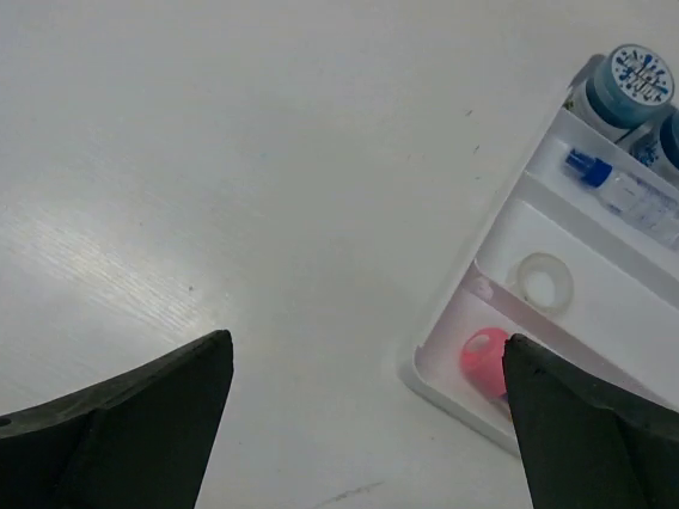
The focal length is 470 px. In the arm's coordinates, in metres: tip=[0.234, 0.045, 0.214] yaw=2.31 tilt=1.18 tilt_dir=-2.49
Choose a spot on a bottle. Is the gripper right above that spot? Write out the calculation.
Bottle: at (630, 197)
Where the gripper would land: (318, 389)
Gap right in the picture ≈ 0.279 m
Gap up in the picture ≈ 0.180 m
Picture right, in the arm's axes = (cos(yaw), sin(yaw)) = (cos(2.31), sin(2.31)) = (-0.674, 0.739)
Picture up, in the arm's axes = (-sin(yaw), cos(yaw)) = (-0.739, -0.674)
Move = gap right × picture right + gap up × picture up = 0.279 × (-0.674, 0.739) + 0.180 × (-0.739, -0.674) = (-0.321, 0.085) m
Target = tip + move = (0.234, 0.045) + (-0.321, 0.085) = (-0.087, 0.130) m
Length of the move = √((-0.321)² + 0.085²) = 0.332 m
Lined up (within 0.02 m)? 0.332 ≥ 0.02, so no
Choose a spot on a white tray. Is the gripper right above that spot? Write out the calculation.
White tray: at (659, 319)
Where the gripper would land: (318, 389)
Gap right in the picture ≈ 0.294 m
Gap up in the picture ≈ 0.066 m
Picture right, in the arm's axes = (cos(yaw), sin(yaw)) = (cos(2.31), sin(2.31)) = (-0.674, 0.739)
Picture up, in the arm's axes = (-sin(yaw), cos(yaw)) = (-0.739, -0.674)
Move = gap right × picture right + gap up × picture up = 0.294 × (-0.674, 0.739) + 0.066 × (-0.739, -0.674) = (-0.247, 0.173) m
Target = tip + move = (0.234, 0.045) + (-0.247, 0.173) = (-0.013, 0.218) m
Length of the move = √((-0.247)² + 0.173²) = 0.302 m
Lined up (within 0.02 m)? 0.302 ≥ 0.02, so no
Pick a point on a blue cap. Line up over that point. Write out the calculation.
Blue cap: at (591, 167)
Where the gripper would land: (318, 389)
Gap right in the picture ≈ 0.232 m
Gap up in the picture ≈ 0.198 m
Picture right, in the arm's axes = (cos(yaw), sin(yaw)) = (cos(2.31), sin(2.31)) = (-0.674, 0.739)
Picture up, in the arm's axes = (-sin(yaw), cos(yaw)) = (-0.739, -0.674)
Move = gap right × picture right + gap up × picture up = 0.232 × (-0.674, 0.739) + 0.198 × (-0.739, -0.674) = (-0.303, 0.038) m
Target = tip + move = (0.234, 0.045) + (-0.303, 0.038) = (-0.069, 0.083) m
Length of the move = √((-0.303)² + 0.038²) = 0.305 m
Already lined up (within 0.02 m)? 0.305 ≥ 0.02, so no
